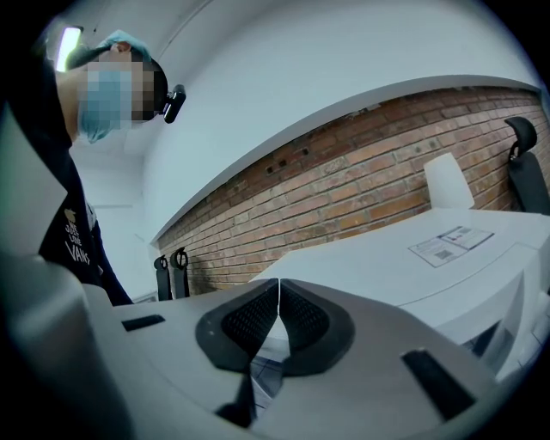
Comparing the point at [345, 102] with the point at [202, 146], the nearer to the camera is the point at [345, 102].
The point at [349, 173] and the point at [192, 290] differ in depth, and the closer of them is the point at [349, 173].
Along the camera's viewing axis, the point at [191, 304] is six centimetres out.
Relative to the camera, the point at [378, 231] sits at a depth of twenty-seven centimetres.
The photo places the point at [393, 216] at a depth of forty centimetres.
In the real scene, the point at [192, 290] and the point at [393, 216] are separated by one hundred seventy-seven centimetres, point to point.
